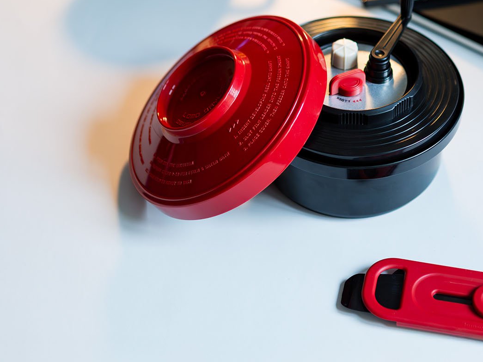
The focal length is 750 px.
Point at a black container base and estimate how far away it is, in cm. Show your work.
Position in the image: (356, 190)
Opposite edges: (282, 192), (430, 183)
Apparent size = √((430 − 282)² + (192 − 183)²) = 148 px
Real size ≈ 8.7 cm
Distance from the camera = focal length × real size / apparent size = 750 × 8.7 / 148 = 44.1 cm
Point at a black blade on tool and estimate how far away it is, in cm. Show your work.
Position in the image: (382, 292)
Opposite edges: (341, 297), (401, 286)
Apparent size = √((401 − 341)² + (297 − 286)²) = 61 px
Real size ≈ 3.4 cm
Distance from the camera = focal length × real size / apparent size = 750 × 3.4 / 61 = 41.8 cm
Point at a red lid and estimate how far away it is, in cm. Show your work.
Position in the image: (228, 118)
Opposite edges: (151, 201), (306, 33)
Apparent size = √((306 − 151)² + (201 − 33)²) = 229 px
Real size ≈ 12.6 cm
Distance from the camera = focal length × real size / apparent size = 750 × 12.6 / 229 = 41.3 cm
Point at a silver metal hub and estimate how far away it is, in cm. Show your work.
Position in the image: (369, 88)
Opposite edges: (326, 84), (406, 85)
Apparent size = √((406 − 326)² + (85 − 84)²) = 80 px
Real size ≈ 4.8 cm
Distance from the camera = focal length × real size / apparent size = 750 × 4.8 / 80 = 45.0 cm
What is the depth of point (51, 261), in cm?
42.9
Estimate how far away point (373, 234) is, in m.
0.44
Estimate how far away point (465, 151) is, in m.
0.49
